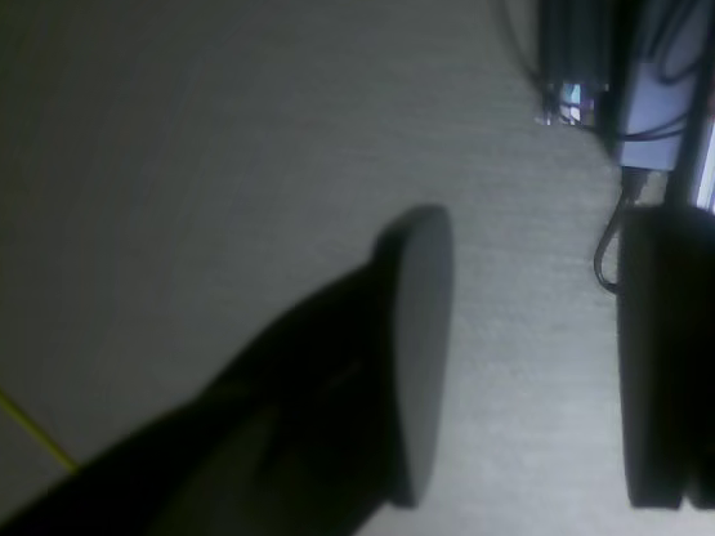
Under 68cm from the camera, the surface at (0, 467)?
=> Yep.
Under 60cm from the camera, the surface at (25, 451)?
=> Yep.
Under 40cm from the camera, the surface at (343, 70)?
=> Yep.
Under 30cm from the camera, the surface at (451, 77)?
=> Yep.
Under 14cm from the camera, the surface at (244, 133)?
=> Nope.
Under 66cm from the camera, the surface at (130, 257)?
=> Yep.
